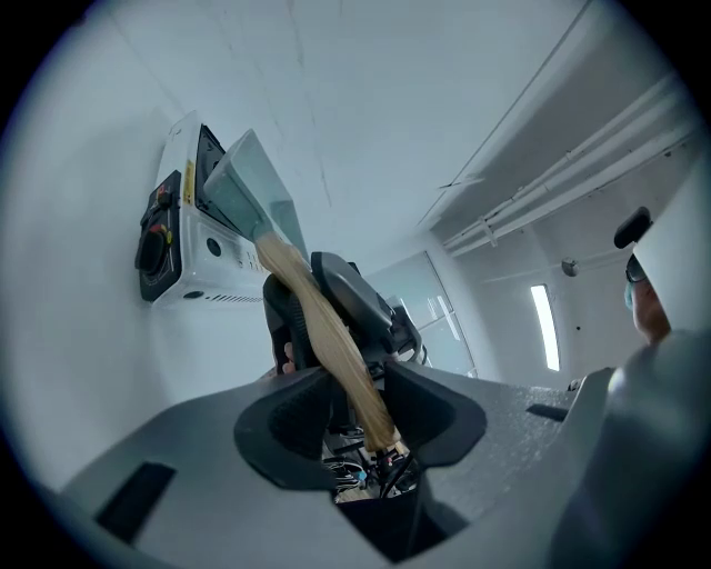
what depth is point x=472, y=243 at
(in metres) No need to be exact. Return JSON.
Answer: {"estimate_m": 1.9}
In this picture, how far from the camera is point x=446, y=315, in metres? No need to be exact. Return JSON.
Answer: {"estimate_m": 2.4}
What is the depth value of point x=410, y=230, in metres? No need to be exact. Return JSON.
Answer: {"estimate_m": 2.1}
